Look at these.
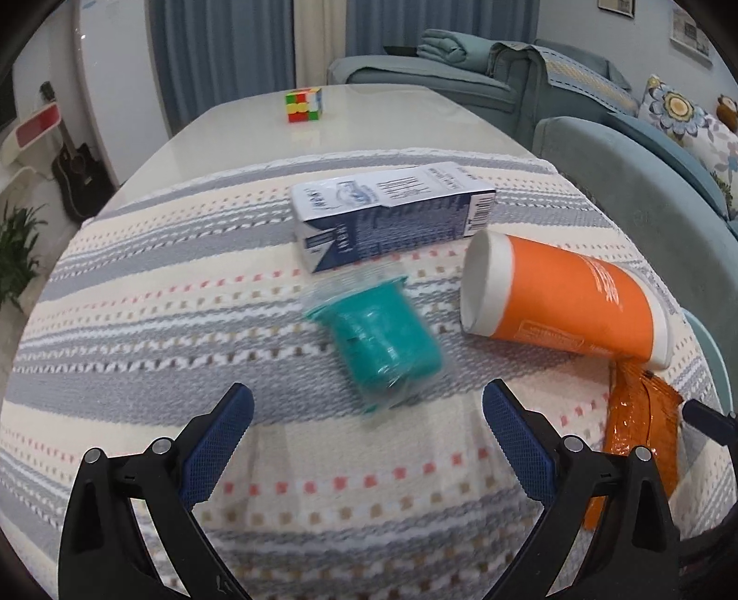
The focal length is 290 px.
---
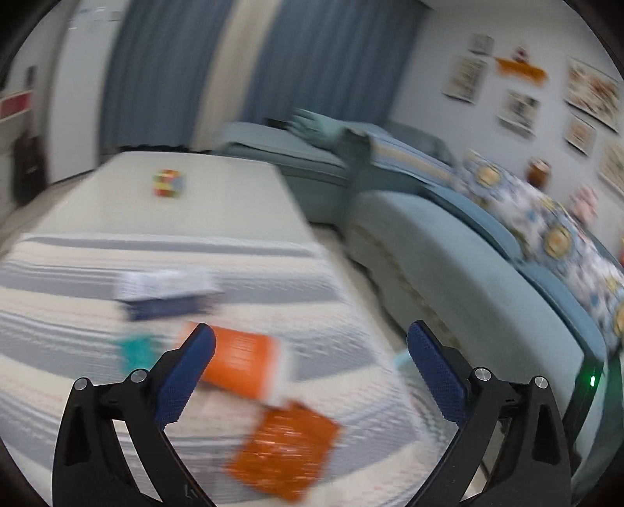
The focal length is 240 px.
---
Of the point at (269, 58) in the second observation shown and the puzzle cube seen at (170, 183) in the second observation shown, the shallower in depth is the puzzle cube seen at (170, 183) in the second observation shown.
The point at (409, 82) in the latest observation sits 73.0 in from the camera.
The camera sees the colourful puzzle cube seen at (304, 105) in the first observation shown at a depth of 15.7 in.
